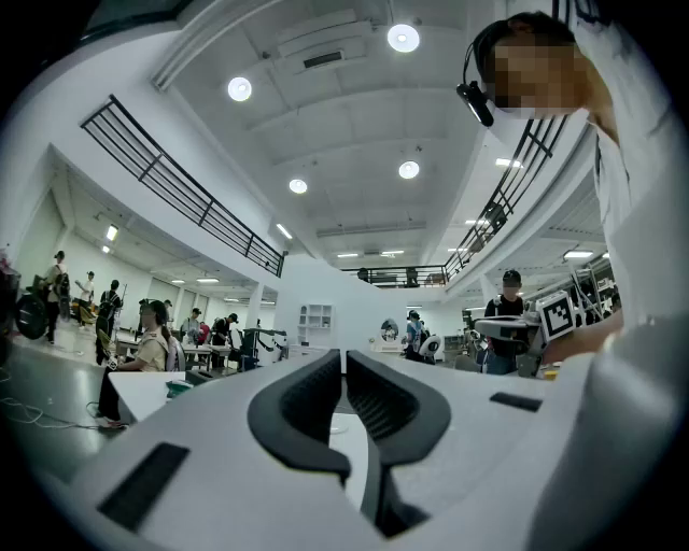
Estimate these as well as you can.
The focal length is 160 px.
proximity winner the point at (275, 133) vs the point at (367, 265)	The point at (275, 133).
the point at (431, 157)-the point at (318, 196) closer to camera	The point at (431, 157).
extra depth of the point at (243, 235) over the point at (206, 192)	3.7 feet.
range the point at (367, 265) to the point at (206, 192)	25.2 feet.
the point at (297, 172)–the point at (431, 157) distance	13.8 feet.
range to the point at (297, 172)	15.6 feet.
the point at (243, 235) → the point at (318, 196) length	10.4 feet.
